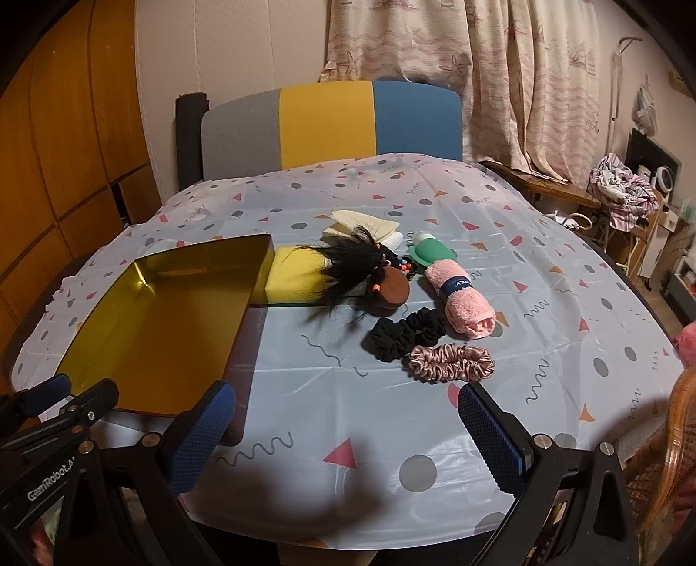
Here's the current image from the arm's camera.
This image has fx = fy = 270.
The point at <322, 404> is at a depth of 9 in.
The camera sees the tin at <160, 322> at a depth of 12 in.
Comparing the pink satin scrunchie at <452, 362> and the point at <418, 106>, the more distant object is the point at <418, 106>.
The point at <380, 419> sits 8 in from the camera.
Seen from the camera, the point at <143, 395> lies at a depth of 9 in.
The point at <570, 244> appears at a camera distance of 18 in.
